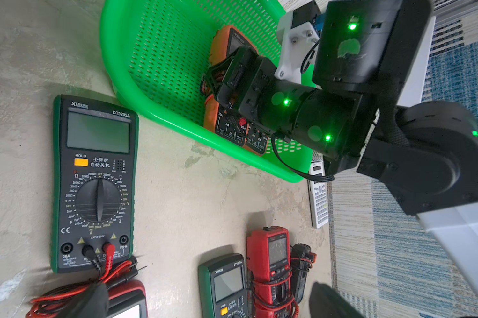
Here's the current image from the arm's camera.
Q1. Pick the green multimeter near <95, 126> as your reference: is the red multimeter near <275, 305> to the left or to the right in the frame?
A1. right

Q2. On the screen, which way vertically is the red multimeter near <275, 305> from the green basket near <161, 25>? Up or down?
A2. down

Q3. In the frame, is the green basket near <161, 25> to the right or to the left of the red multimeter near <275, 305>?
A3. left

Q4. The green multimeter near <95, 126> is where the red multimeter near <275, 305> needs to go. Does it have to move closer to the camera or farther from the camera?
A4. closer

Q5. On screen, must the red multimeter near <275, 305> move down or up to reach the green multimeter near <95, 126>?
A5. up

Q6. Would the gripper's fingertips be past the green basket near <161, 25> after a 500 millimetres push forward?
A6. yes

